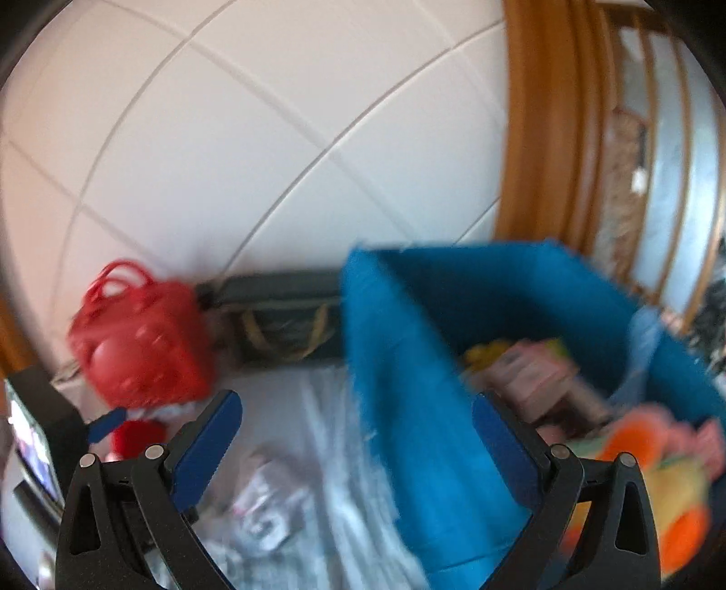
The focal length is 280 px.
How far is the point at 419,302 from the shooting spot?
0.423 metres

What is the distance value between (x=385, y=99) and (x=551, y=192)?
0.466 meters

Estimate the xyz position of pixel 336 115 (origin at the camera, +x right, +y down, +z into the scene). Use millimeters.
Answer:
(-41, -377, 455)

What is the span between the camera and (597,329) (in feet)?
1.071

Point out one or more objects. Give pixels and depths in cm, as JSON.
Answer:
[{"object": "yellow toy", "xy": [490, 351], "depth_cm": 48.0}, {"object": "pale packet", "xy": [263, 494], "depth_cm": 32.9}, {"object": "red handbag", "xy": [140, 344], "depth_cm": 35.3}, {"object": "pink box", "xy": [531, 371], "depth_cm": 31.3}]

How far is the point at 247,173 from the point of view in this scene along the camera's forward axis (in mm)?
468

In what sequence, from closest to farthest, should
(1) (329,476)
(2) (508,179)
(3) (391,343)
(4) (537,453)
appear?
(4) (537,453) → (3) (391,343) → (1) (329,476) → (2) (508,179)

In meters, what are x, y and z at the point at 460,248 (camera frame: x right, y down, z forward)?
(0.155, -0.092, 0.399)

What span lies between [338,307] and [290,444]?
257 millimetres

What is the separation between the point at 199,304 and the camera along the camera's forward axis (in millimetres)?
482

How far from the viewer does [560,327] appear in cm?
40.6

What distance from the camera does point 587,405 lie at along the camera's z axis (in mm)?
258

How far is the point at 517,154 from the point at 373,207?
0.369 metres

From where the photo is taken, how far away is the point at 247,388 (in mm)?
519

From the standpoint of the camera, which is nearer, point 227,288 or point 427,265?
point 427,265

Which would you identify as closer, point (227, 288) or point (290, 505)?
point (290, 505)

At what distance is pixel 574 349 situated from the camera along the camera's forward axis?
37.4cm

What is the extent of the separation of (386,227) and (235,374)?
467 millimetres
